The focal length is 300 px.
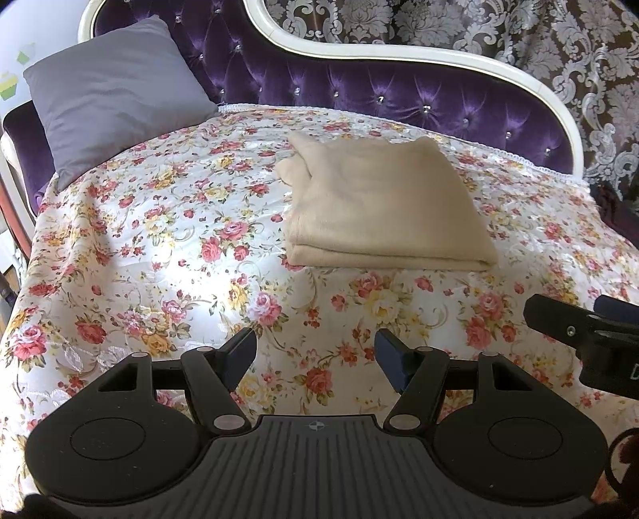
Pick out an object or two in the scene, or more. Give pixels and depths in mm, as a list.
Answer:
- grey pillow [112,92]: 375 mm
- beige cloth [383,203]: 243 mm

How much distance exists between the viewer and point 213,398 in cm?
7.0

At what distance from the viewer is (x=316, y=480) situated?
4.5cm

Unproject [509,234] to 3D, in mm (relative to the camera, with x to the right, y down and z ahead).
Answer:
(218, -39, 285)

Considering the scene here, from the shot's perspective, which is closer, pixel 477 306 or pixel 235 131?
pixel 477 306

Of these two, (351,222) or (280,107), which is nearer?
(351,222)

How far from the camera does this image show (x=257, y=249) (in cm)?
25.3

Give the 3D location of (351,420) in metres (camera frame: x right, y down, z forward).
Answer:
(0.008, 0.035, 0.062)

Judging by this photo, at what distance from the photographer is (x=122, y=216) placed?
30.7 cm

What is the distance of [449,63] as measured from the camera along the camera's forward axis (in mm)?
454

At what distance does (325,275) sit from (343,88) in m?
0.507

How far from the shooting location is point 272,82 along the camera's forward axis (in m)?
0.579

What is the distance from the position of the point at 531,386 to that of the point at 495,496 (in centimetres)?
4.5

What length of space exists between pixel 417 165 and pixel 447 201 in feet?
0.206

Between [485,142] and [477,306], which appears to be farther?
[485,142]

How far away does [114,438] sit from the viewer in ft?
0.154

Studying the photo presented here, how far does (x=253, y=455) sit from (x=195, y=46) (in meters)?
0.787

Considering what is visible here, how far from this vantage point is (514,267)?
24.5cm
